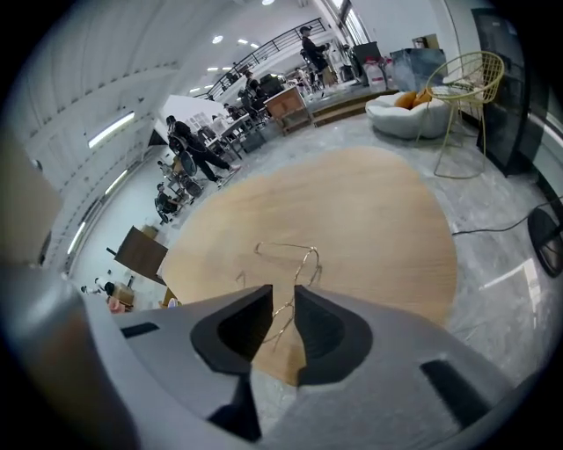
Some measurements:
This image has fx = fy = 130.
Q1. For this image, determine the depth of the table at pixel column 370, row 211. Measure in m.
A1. 0.192 m

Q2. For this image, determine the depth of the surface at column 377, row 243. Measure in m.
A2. 0.160 m

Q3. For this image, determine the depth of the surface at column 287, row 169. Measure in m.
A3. 0.420 m

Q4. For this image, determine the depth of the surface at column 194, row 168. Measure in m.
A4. 1.958 m

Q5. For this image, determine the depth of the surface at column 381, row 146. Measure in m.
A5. 0.908 m

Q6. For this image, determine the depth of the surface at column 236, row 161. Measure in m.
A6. 3.180 m

